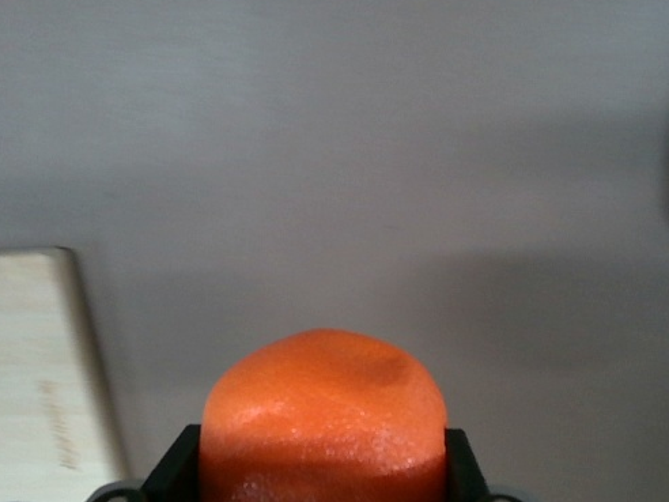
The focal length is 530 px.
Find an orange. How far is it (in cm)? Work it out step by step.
Pixel: (321, 440)
Edge pixels: (200, 459), (443, 459)
Size in pixels = 443 - 200 = 243 px
Actual size: about 6.3 cm
Depth = focal length * actual size / size in pixels = 530 * 6.3 / 243 = 13.7 cm
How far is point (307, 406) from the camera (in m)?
0.13
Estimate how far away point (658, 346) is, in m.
0.31
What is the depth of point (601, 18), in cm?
25.9
